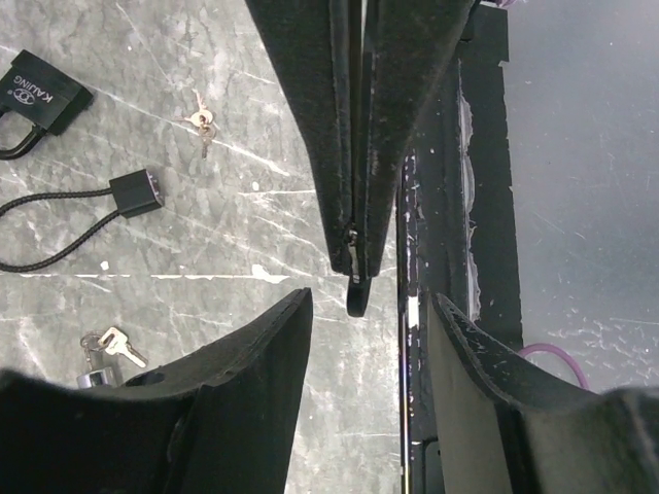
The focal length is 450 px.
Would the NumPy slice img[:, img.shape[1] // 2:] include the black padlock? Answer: no
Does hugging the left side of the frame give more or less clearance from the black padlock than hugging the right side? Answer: less
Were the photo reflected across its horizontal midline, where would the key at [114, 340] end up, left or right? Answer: left
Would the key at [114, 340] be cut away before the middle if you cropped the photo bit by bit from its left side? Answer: yes
